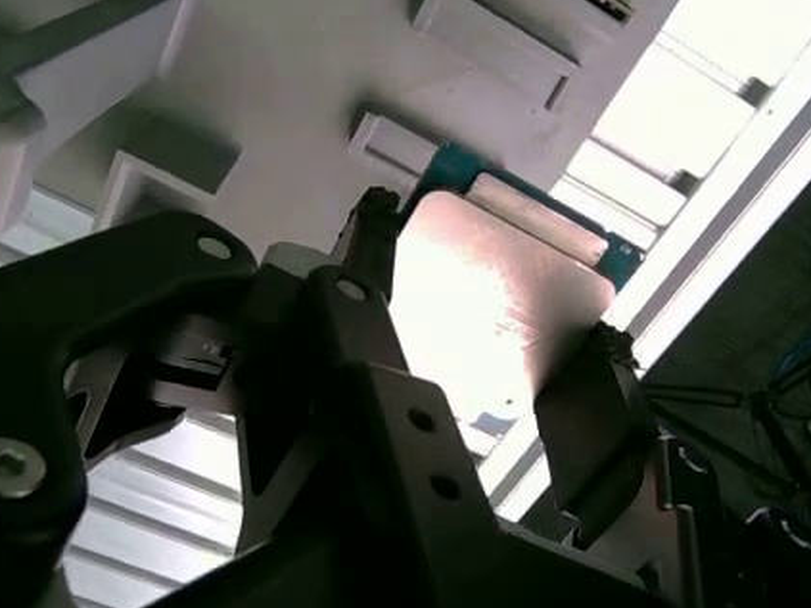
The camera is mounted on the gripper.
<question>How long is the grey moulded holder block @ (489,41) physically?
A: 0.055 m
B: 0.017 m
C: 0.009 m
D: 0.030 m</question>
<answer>A</answer>
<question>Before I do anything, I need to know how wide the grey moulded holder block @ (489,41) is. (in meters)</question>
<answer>0.017 m.</answer>
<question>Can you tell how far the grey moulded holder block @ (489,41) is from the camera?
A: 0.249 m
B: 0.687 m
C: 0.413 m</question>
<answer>A</answer>
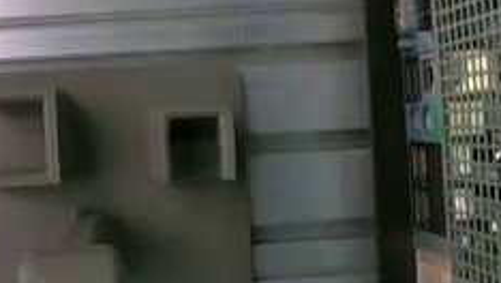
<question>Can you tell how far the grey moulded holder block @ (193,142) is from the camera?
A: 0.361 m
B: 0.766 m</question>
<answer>A</answer>
